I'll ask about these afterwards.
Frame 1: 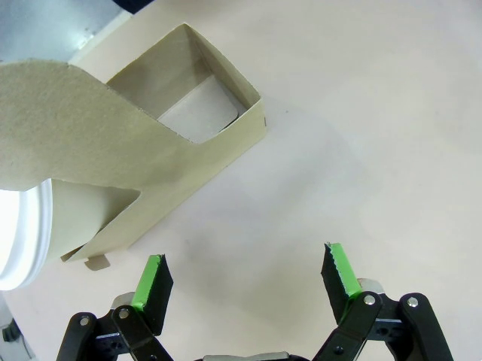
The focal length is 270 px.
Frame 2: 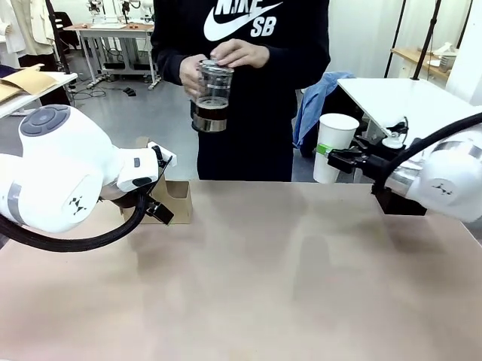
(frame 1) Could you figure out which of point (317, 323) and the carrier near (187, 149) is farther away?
point (317, 323)
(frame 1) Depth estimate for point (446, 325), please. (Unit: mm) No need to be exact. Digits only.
202
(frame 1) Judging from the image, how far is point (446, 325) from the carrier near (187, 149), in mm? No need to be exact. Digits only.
307
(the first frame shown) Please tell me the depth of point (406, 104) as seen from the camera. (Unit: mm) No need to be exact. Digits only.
229
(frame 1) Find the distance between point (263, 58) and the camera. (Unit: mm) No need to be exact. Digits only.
252
